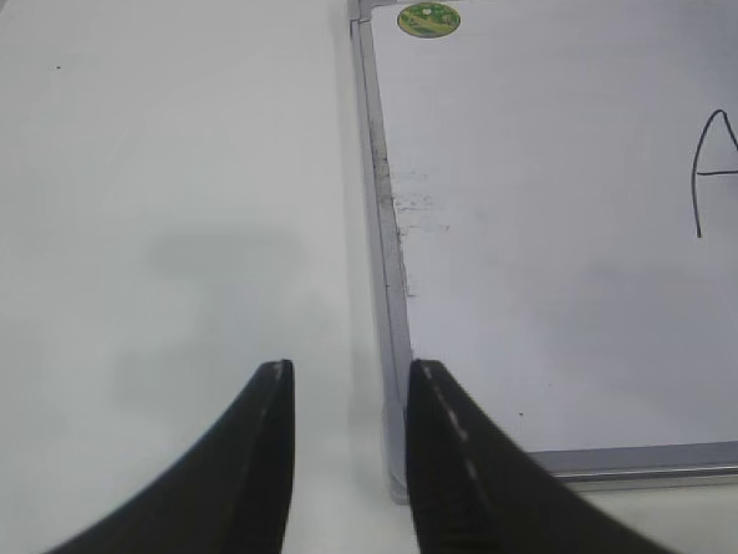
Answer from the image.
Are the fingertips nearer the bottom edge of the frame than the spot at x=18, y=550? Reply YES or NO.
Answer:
NO.
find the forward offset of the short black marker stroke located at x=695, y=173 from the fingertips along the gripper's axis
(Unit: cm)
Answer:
It's 30.7 centimetres.
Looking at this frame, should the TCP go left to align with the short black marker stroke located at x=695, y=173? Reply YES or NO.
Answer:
NO
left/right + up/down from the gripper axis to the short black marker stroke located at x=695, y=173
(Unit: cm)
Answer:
It's 23.6 centimetres to the right and 3.3 centimetres down.
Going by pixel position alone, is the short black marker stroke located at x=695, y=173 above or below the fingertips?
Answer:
The short black marker stroke located at x=695, y=173 appears above the fingertips in the frame.
